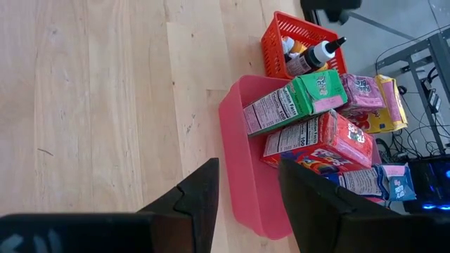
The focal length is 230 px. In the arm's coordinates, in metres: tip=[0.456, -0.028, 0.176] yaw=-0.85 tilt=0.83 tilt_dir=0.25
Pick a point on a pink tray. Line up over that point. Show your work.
Pink tray: at (242, 169)
Where the gripper would land: (166, 192)
Gap right in the picture ≈ 0.073 m
Gap up in the picture ≈ 0.025 m
Picture right, in the arm's axes = (cos(yaw), sin(yaw)) = (cos(-0.85), sin(-0.85)) = (0.660, -0.751)
Picture up, in the arm's axes = (-sin(yaw), cos(yaw)) = (0.751, 0.660)
Move = gap right · picture right + gap up · picture up = 0.073 · (0.660, -0.751) + 0.025 · (0.751, 0.660) = (0.067, -0.038) m
New position = tip + move = (0.456, -0.028) + (0.067, -0.038) = (0.523, -0.066) m
Distance to move = √(0.067² + (-0.038)²) = 0.077 m
Lined up to begin with (within 0.02 m)? 0.077 ≥ 0.02, so no
